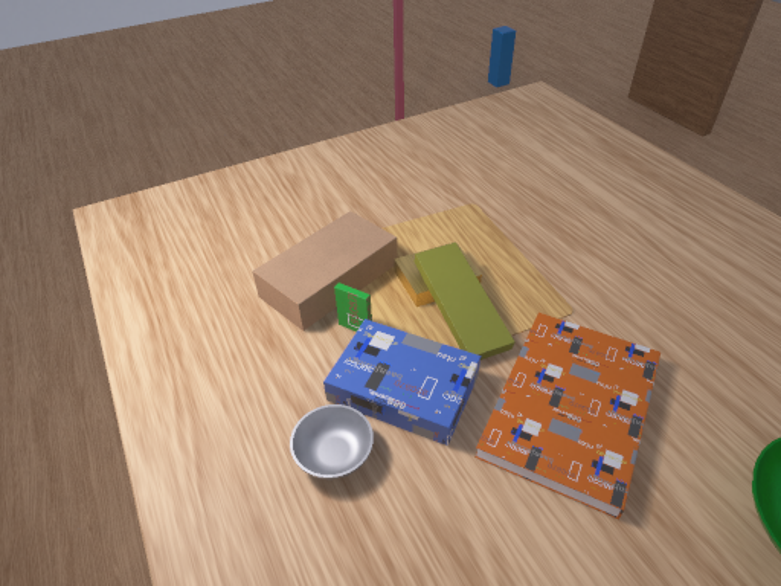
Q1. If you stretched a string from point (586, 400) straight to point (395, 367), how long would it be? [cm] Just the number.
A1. 23.0

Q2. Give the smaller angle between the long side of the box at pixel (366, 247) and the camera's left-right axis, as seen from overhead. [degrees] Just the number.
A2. 47

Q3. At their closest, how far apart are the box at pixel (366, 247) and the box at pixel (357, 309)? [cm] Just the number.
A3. 2.6

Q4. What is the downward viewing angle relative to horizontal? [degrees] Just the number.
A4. 44

